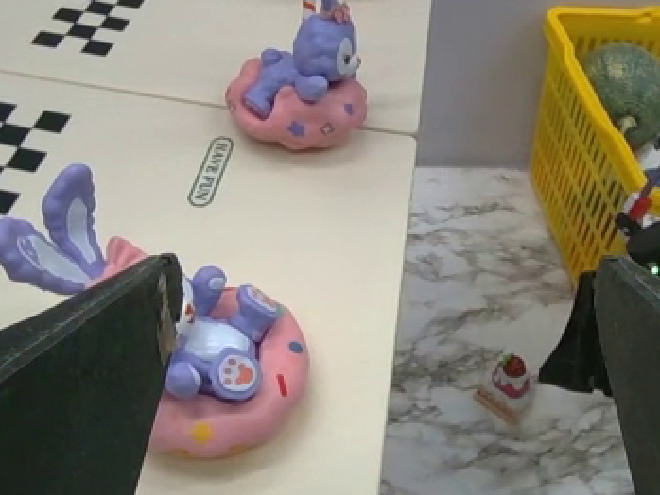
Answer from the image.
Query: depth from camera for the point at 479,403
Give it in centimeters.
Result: 74.8 centimeters
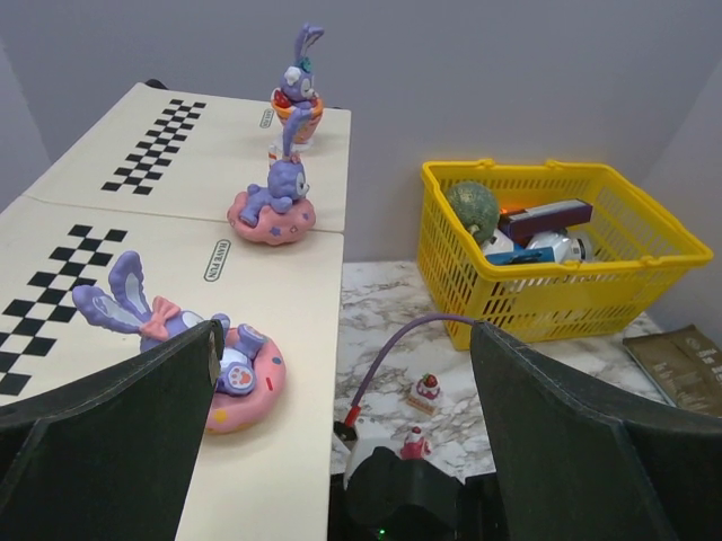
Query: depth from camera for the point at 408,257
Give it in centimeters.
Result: 101.7 centimeters
